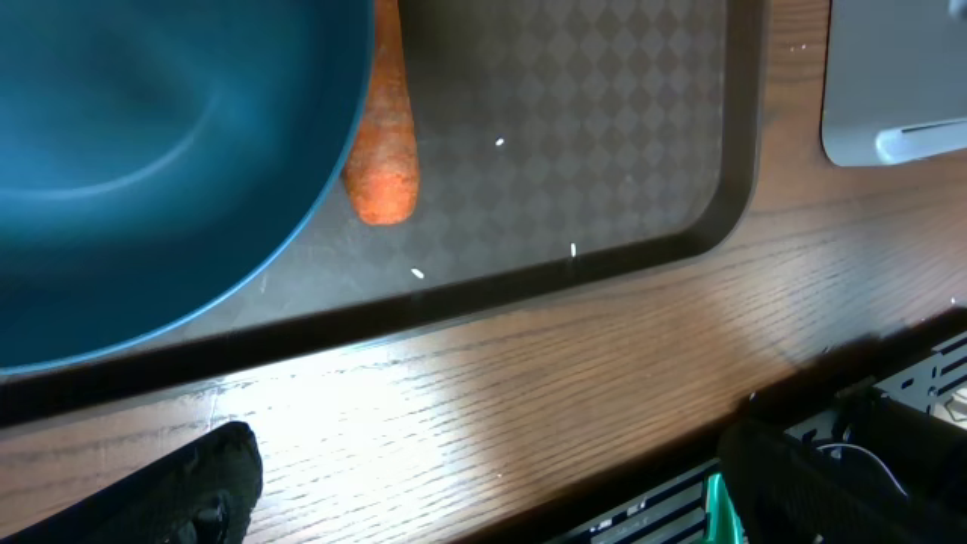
Prompt: If the end effector should aim straight at the carrot at [381, 173], what in-plane move is needed?
Response: Left by 3.8 centimeters and up by 2.7 centimeters.

Prompt: tool tip to the dark blue bowl at [183, 100], distance please
Response: 16.1 centimeters.

Prompt: Quick one: lateral offset from the jaws to the brown serving tray at [585, 98]?
Response: Right by 4.7 centimeters.

Prompt: By how much should the gripper move forward to bring its tips level with the carrot at [381, 173]?
Response: 10.4 centimeters.

Prompt: Robot self-check: advance 30 centimeters in gripper direction; still short of the brown serving tray at [585, 98]?
Response: Nope.

